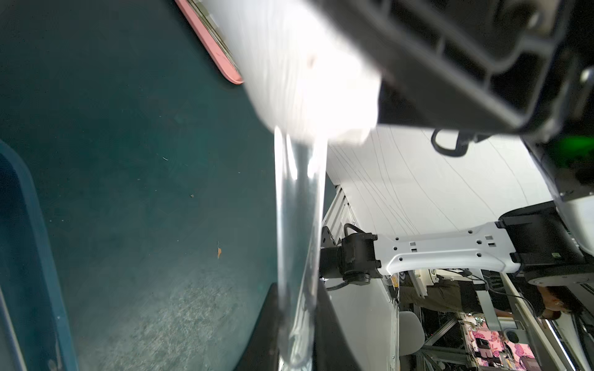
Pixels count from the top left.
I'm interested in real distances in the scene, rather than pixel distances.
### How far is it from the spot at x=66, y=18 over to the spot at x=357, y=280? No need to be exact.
21 inches.

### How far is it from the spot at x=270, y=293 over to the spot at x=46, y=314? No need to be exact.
6 inches.

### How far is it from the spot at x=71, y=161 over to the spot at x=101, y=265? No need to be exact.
4 inches.

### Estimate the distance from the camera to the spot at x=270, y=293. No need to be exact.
3 inches.

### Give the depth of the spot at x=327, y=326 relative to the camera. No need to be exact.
3 inches.

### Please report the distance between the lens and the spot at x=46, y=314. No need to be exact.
5 inches.

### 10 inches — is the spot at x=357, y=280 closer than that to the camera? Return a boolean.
False

